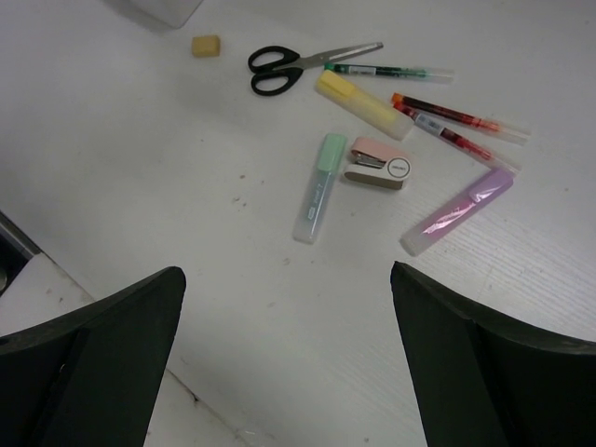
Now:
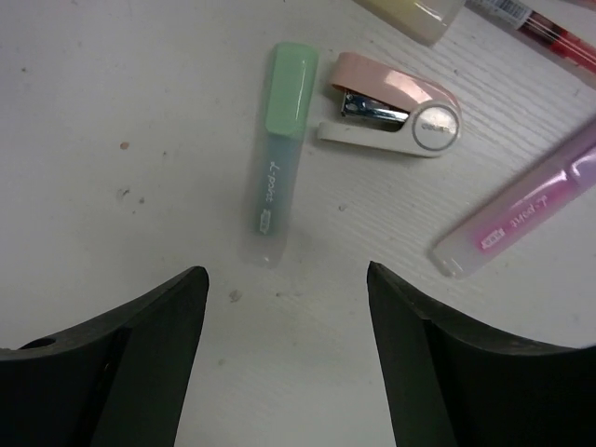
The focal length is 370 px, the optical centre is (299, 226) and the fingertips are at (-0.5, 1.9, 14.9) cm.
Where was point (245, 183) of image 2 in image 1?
[303, 196]
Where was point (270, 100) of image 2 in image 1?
[321, 155]
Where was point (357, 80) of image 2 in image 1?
[363, 148]
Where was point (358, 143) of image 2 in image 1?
[362, 173]
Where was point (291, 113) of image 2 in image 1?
[330, 161]
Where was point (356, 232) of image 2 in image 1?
[360, 228]
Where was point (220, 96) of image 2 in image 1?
[296, 156]
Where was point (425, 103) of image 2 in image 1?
[393, 157]
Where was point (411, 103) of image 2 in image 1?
[387, 158]
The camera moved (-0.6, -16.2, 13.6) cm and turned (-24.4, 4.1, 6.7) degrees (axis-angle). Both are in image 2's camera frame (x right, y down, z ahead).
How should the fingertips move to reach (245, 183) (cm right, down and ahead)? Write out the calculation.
Same point in image 1: (303, 196)
Lens distortion: small
With the camera's turn undone = (303, 196) rotated by (24.4, -4.1, -6.7) degrees = (261, 22)
Parallax in y = 22 − 183 = -161 px
Pixels from centre = 22 − 226 = -204 px
Depth = (focal length × move down − pixels from centre × move ahead) ÷ parallax = (370 × (-16.2) − (-204) × 13.6) ÷ (-161) = (-5994 − (-2774.4)) ÷ (-161) = -3219.6 ÷ (-161) = 20.0 cm
Right of the camera = (x − centre x) × depth ÷ focal length = (245 − 299) × 20.0 ÷ 370 = -2.9 cm
Down from the camera = (y − centre y) × depth ÷ focal length = (183 − 226) × 20.0 ÷ 370 = -2.3 cm
Offset = (right, down, depth) − fingertips = (-2.9, -2.3, 20.0) − (-0.5, 1.9, 14.9) = (-2.4, -4.2, 5.1) cm
Between the fingers? no
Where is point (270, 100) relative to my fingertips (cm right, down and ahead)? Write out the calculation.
Same point in image 1: (321, 155)
Lens distortion: small
With the camera's turn undone = (321, 155) rotated by (24.4, -4.1, -6.7) degrees = (275, -36)
Parallax in y = -36 − 100 = -136 px
Pixels from centre = -36 − 226 = -262 px
Depth = (focal length × move down − pixels from centre × move ahead) ÷ parallax = (370 × (-16.2) − (-262) × 13.6) ÷ (-136) = (-5994 − (-3563.2)) ÷ (-136) = -2430.8 ÷ (-136) = 17.9 cm
Right of the camera = (x − centre x) × depth ÷ focal length = (270 − 299) × 17.9 ÷ 370 = -1.4 cm
Down from the camera = (y − centre y) × depth ÷ focal length = (100 − 226) × 17.9 ÷ 370 = -6.1 cm
Offset = (right, down, depth) − fingertips = (-1.4, -6.1, 17.9) − (-0.5, 1.9, 14.9) = (-0.9, -8.0, 3.0) cm
Between the fingers? no
